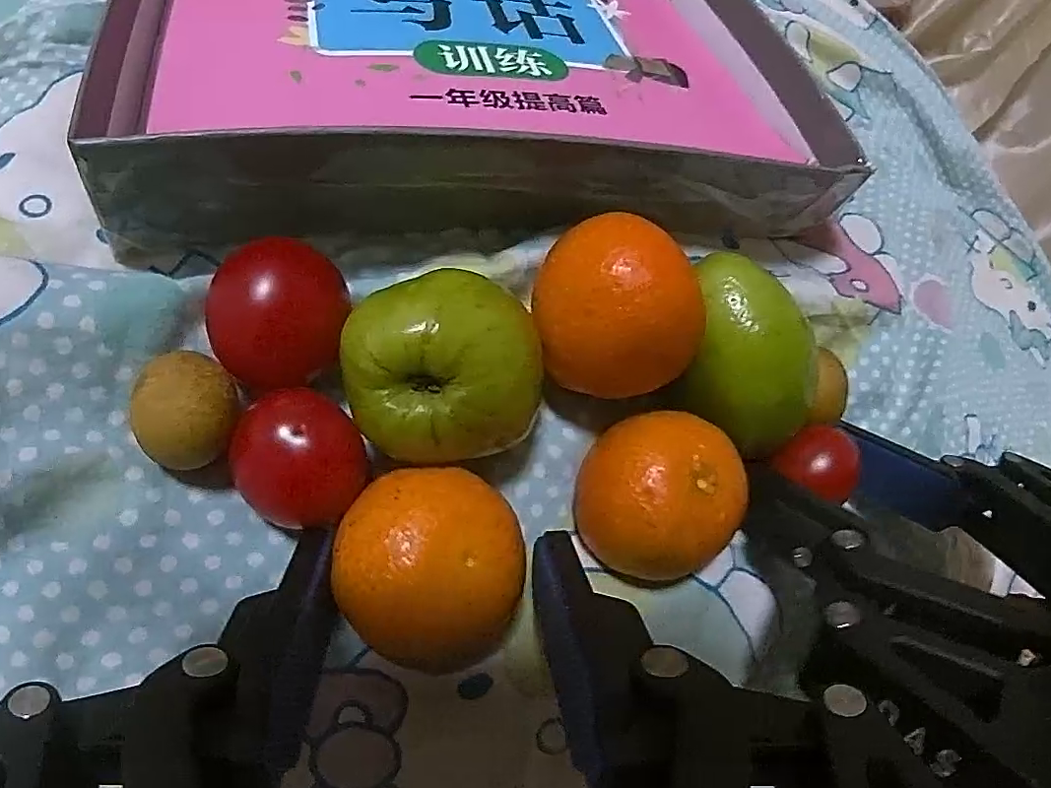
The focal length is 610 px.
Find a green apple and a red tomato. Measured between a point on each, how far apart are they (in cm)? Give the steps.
Green apple: at (440, 354), depth ≈ 10.6 cm
Red tomato: at (297, 456), depth ≈ 10.6 cm
Difference in the image plane ≈ 3.1 cm
Depth difference = 10.6 - 10.6 = 0.0 cm
Total distance = sqrt(difference in the image plane^2 + depth difference^2) = sqrt(3.1^2 + 0.0^2) = 3.1 cm
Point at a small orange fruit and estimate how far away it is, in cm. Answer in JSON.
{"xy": [659, 488], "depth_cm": 12.2}
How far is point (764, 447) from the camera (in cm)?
14.2
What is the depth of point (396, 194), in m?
0.132
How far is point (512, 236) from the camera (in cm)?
14.9
